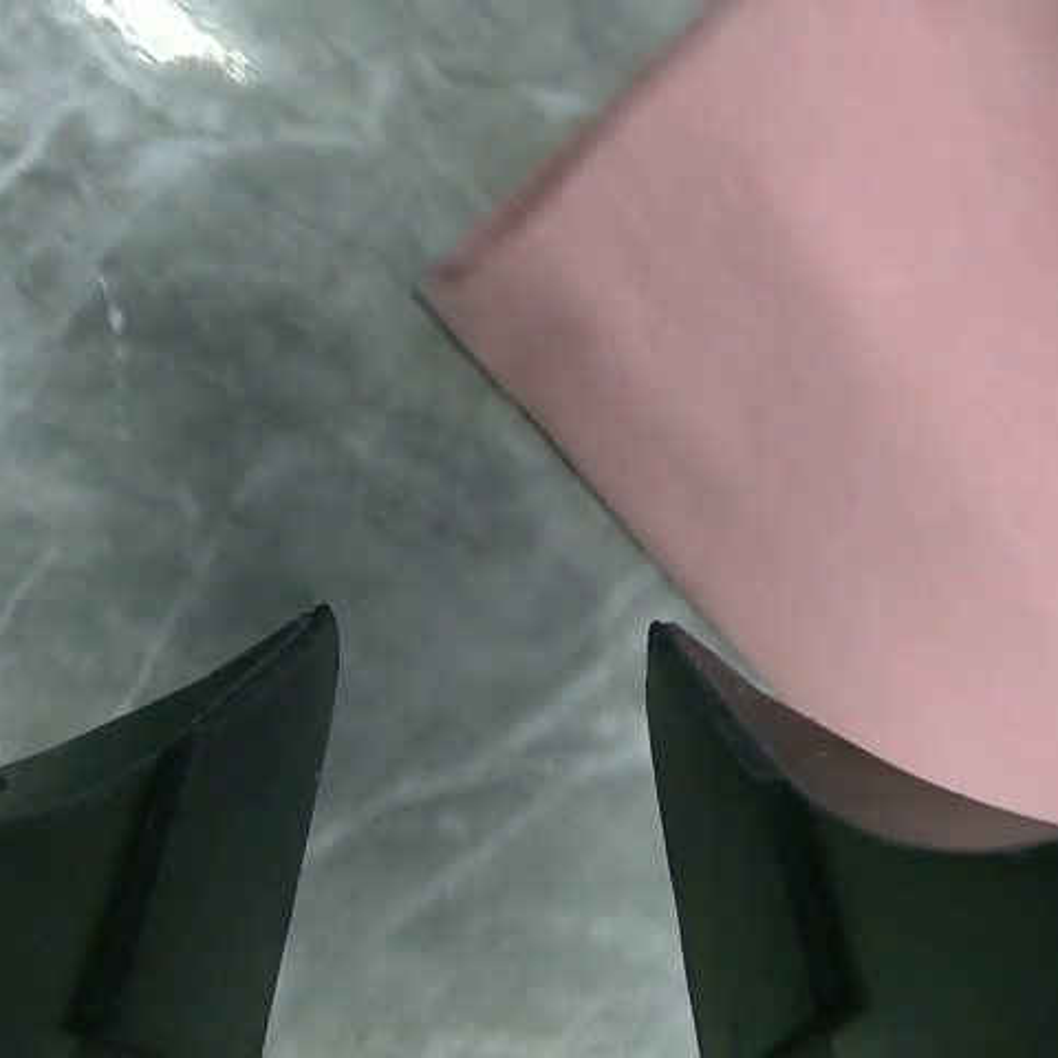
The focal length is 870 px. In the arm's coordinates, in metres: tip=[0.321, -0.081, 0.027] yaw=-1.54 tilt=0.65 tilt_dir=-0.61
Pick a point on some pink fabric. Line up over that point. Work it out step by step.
Pink fabric: at (862, 307)
Where the gripper would land: (454, 595)
Gap right in the picture ~ 0.084 m
Gap up in the picture ~ 0.051 m
Picture right, in the arm's axes = (cos(yaw), sin(yaw)) = (cos(-1.54), sin(-1.54)) = (0.031, -1.000)
Picture up, in the arm's axes = (-sin(yaw), cos(yaw)) = (1.000, 0.031)
Move = gap right * picture right + gap up * picture up = 0.084 * (0.031, -1.000) + 0.051 * (1.000, 0.031) = (0.054, -0.082) m
New position = tip + move = (0.321, -0.081) + (0.054, -0.082) = (0.375, -0.163) m
Length of the move = sqrt(0.054**2 + (-0.082)**2) = 0.098 m
Already lined up (within 0.02 m)? 0.098 >= 0.02, so no
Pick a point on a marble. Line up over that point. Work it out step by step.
Marble: at (146, 406)
Where the gripper would land: (454, 595)
Gap right in the picture ~ -0.049 m
Gap up in the picture ~ 0.041 m
Picture right, in the arm's axes = (cos(yaw), sin(yaw)) = (cos(-1.54), sin(-1.54)) = (0.031, -1.000)
Picture up, in the arm's axes = (-sin(yaw), cos(yaw)) = (1.000, 0.031)
Move = gap right * picture right + gap up * picture up = -0.049 * (0.031, -1.000) + 0.041 * (1.000, 0.031) = (0.039, 0.050) m
New position = tip + move = (0.321, -0.081) + (0.039, 0.050) = (0.360, -0.031) m
Length of the move = sqrt(0.039**2 + 0.050**2) = 0.063 m
Already lined up (within 0.02 m)? 0.063 >= 0.02, so no
